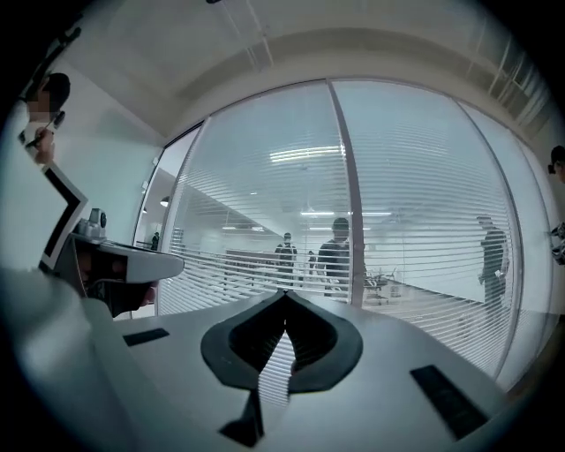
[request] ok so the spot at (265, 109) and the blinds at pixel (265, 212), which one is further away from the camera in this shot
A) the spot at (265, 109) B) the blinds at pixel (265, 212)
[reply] A
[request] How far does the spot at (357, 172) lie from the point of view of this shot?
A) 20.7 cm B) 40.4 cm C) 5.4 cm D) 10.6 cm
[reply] B
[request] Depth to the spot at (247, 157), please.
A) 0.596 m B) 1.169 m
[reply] A
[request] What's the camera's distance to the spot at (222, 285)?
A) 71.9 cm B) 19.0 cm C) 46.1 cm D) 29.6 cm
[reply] C
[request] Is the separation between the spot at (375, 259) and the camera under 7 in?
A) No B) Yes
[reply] A
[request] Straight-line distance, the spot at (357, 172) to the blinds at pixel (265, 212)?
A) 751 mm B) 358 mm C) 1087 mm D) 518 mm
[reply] B
